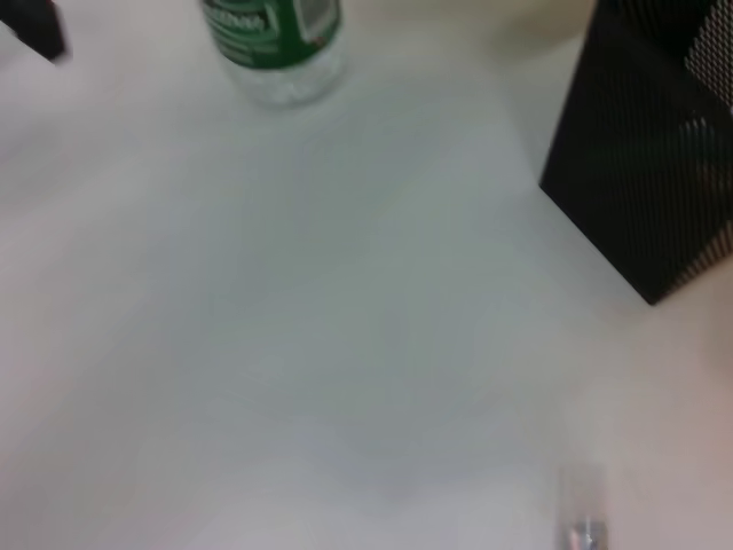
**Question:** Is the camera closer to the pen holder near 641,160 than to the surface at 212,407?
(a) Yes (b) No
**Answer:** (a)

